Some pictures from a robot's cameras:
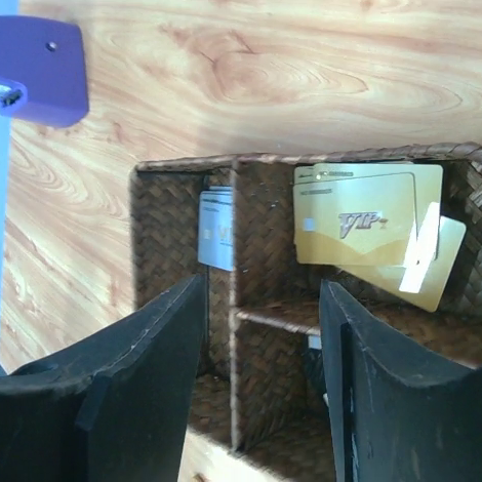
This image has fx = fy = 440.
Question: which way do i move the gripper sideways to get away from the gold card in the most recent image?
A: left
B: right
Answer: A

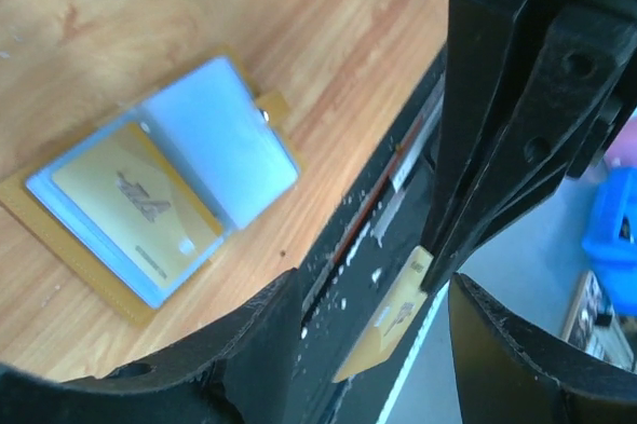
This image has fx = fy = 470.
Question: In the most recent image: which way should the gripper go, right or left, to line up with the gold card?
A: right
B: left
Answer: B

